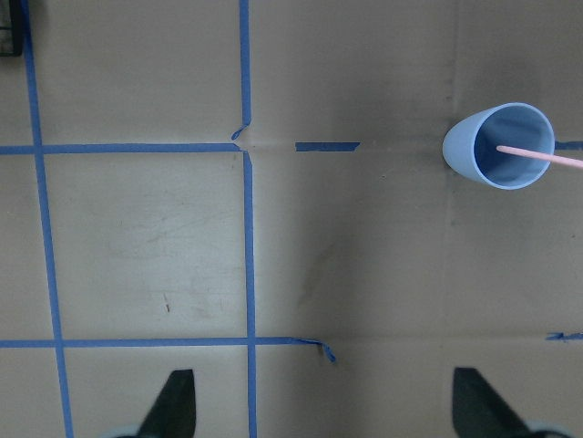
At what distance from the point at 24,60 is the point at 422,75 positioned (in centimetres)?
44.8

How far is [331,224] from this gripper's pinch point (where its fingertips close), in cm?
35.2

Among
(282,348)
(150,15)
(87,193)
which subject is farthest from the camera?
(282,348)

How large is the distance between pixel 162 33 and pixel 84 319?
0.35 m

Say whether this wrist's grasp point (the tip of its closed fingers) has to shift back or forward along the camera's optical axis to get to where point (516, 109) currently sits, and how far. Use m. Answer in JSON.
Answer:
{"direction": "forward", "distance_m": 0.234}

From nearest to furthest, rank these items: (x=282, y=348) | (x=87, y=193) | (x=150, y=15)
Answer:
1. (x=150, y=15)
2. (x=87, y=193)
3. (x=282, y=348)

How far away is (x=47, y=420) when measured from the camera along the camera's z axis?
0.55 meters

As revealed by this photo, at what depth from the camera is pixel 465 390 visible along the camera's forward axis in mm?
134

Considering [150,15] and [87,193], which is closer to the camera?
[150,15]

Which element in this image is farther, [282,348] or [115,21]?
[282,348]

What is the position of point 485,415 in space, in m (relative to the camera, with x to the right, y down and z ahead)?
(0.054, 0.057, 0.121)

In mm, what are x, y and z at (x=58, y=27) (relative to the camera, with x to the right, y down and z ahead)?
(-261, -210, 463)

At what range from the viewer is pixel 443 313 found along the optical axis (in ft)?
1.74

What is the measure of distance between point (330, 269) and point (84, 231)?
299 millimetres

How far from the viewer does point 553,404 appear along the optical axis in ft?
1.82

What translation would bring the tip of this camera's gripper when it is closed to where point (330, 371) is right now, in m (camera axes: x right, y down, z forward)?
(0.033, 0.138, 0.380)

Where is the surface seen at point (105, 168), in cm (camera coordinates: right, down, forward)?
(-22.2, -5.8, 49.1)

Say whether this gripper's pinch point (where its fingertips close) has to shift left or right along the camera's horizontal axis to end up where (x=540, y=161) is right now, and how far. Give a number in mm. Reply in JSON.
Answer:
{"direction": "right", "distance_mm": 224}

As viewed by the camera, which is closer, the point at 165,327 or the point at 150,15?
the point at 150,15

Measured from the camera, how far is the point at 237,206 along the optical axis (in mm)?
501

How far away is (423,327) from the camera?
0.53 metres

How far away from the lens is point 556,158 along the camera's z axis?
0.38 meters

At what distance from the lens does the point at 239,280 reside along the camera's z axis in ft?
1.70

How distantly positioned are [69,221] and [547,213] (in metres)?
0.57

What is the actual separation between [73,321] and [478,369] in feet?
1.70

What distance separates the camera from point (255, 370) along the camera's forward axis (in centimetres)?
53.8

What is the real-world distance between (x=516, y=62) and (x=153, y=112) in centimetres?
41.8
